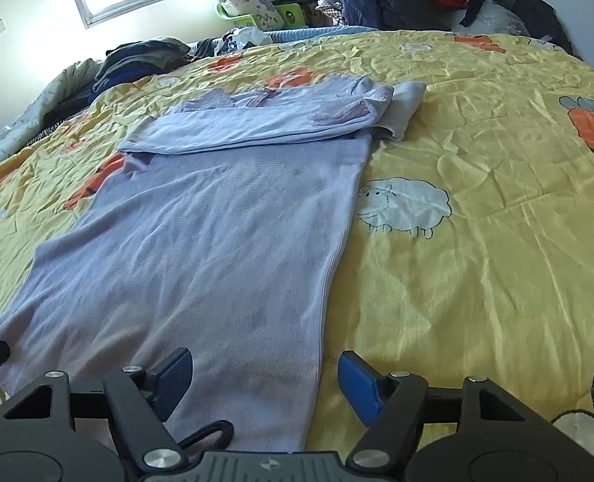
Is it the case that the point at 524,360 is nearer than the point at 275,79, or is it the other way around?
the point at 524,360

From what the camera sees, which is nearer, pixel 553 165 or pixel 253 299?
pixel 253 299

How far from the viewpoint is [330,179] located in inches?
11.02

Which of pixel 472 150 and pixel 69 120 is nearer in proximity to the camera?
pixel 472 150

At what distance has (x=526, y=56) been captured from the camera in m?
0.519

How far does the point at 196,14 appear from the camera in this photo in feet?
7.154

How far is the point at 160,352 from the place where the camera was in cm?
18.5

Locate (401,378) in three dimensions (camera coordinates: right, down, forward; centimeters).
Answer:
(3.1, 3.9, 9.5)

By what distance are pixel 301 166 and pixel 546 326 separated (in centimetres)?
22.9

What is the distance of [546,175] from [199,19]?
2.705 m

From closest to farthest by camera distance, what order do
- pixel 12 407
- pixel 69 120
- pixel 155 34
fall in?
1. pixel 12 407
2. pixel 69 120
3. pixel 155 34

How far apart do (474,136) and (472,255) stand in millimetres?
166

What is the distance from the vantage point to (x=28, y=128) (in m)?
0.954

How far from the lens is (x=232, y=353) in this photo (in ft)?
0.577

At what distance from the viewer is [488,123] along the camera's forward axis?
31.8cm

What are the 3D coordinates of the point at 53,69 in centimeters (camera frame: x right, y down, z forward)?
(-151.7, -115.4, 169.6)

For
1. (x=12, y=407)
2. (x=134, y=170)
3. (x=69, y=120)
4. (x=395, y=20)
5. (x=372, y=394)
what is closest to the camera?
(x=12, y=407)

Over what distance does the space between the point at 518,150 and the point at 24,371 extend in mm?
449

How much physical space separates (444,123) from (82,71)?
143.7cm

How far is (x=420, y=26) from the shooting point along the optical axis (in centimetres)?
137.0

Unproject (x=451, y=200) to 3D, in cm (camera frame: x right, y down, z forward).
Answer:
(11.1, -3.0, 23.7)

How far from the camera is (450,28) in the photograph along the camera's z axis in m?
1.415

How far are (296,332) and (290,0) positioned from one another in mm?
2946
